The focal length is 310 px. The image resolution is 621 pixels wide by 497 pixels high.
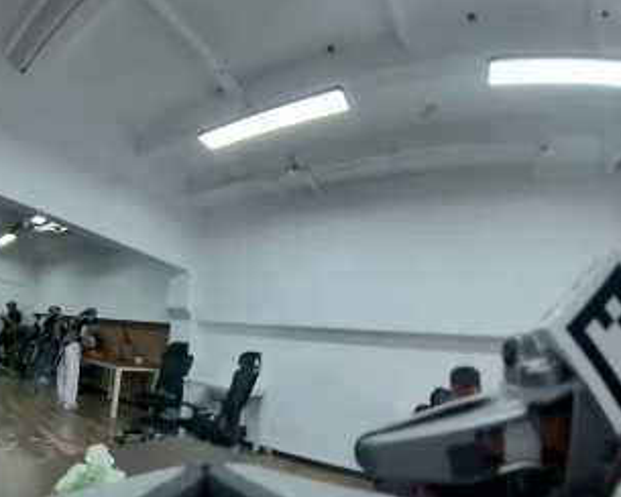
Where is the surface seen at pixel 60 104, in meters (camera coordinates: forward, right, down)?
(2.340, -2.299, -1.605)

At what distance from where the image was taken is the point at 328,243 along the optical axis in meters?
3.61

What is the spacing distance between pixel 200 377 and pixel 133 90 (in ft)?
11.41

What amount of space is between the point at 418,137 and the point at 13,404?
5525 millimetres

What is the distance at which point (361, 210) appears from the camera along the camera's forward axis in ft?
11.83

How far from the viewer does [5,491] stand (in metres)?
0.28

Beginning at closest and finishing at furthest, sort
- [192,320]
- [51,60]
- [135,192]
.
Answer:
[51,60], [135,192], [192,320]

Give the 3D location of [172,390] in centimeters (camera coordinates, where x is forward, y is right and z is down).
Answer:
(323.2, -162.5, 173.8)

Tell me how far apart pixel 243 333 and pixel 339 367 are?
123.2cm

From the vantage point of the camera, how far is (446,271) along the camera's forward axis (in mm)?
3176

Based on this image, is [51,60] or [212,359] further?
[212,359]

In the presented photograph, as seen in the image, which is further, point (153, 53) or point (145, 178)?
point (145, 178)

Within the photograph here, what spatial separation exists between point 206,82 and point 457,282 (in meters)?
3.00

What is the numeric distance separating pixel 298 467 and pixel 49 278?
17.752ft

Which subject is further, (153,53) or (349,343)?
(349,343)

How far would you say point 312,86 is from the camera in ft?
8.22

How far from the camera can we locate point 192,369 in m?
3.65

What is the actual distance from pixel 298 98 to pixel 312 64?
0.58 metres

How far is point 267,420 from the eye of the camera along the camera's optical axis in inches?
126.02

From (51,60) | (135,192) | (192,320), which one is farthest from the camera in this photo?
(192,320)

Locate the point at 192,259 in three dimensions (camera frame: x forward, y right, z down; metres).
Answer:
(4.003, -1.576, 0.117)

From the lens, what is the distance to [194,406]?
2.30 metres

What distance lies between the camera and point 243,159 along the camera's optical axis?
374.2cm
